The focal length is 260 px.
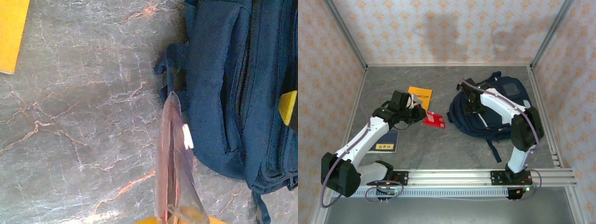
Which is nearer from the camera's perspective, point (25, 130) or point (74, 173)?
point (25, 130)

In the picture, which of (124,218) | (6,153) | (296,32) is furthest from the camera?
(124,218)

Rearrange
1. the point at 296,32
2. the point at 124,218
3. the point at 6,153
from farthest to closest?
1. the point at 124,218
2. the point at 296,32
3. the point at 6,153

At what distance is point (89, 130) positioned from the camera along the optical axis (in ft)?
0.791

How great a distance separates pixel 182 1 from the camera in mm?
296

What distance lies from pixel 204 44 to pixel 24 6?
14.5cm

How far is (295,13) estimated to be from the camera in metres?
0.228

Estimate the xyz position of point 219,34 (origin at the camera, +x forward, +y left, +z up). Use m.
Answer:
(0.230, -0.062, 0.067)

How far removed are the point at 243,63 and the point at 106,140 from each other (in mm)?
146

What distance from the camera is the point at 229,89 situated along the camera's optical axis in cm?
24.5

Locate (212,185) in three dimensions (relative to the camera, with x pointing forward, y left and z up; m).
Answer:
(0.347, -0.086, -0.100)

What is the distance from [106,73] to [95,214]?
0.434 feet

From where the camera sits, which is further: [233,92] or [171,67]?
[171,67]

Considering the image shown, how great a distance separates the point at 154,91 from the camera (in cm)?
28.0

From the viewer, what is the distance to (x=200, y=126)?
10.38 inches

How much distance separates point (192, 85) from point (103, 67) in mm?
84

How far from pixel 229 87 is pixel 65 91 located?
0.482 feet

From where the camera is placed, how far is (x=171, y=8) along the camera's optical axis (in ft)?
0.944

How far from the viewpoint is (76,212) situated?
9.40 inches

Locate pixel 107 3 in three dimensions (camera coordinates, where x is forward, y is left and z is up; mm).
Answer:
(244, 37, 97)

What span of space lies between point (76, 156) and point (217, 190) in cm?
21.1

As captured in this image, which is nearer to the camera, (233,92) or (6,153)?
(6,153)

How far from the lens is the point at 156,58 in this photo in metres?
0.280
